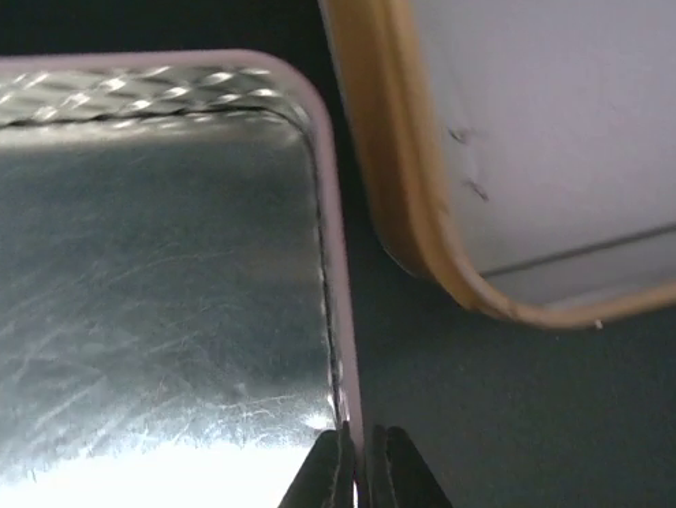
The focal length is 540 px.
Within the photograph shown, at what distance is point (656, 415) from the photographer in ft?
0.471

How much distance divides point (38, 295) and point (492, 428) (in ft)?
0.383

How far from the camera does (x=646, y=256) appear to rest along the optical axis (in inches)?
5.52

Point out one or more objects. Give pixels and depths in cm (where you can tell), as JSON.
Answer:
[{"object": "gold tin", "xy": [389, 174]}, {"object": "pink tin", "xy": [322, 216], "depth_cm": 12.2}]

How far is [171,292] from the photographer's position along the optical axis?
4.94 inches

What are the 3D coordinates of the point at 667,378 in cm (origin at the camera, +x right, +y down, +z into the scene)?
(9.1, 3.4, 14.3)

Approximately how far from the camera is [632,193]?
0.139 meters

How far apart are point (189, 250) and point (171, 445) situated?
0.048 m

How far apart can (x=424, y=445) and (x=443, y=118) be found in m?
0.083

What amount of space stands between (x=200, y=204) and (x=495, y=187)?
0.072 metres

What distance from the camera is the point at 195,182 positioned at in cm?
12.3

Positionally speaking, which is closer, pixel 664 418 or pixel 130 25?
pixel 130 25

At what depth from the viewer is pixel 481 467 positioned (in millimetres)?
139

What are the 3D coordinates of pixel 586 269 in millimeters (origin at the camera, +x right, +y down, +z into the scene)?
(65, 4, 138)

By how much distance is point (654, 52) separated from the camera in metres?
0.139

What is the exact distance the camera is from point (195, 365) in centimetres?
12.8
